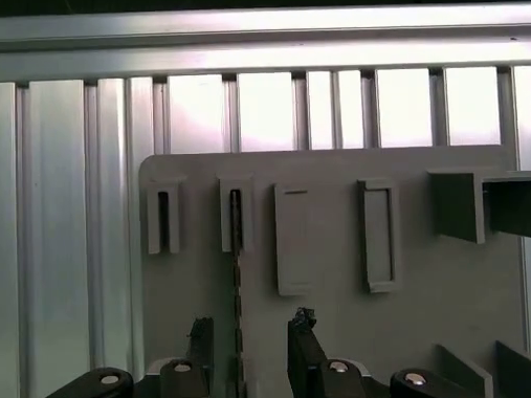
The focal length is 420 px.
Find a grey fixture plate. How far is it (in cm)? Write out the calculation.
Position in the image: (404, 294)
Opposite edges: (143, 282), (520, 271)
Apparent size = √((520 − 143)² + (282 − 271)²) = 377 px
Actual size ≈ 20.9 cm
Distance from the camera = focal length × actual size ÷ apparent size = 420 × 20.9 ÷ 377 = 23.3 cm
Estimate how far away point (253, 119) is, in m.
0.24
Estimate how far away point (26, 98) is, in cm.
23.8
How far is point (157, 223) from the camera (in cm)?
20.6
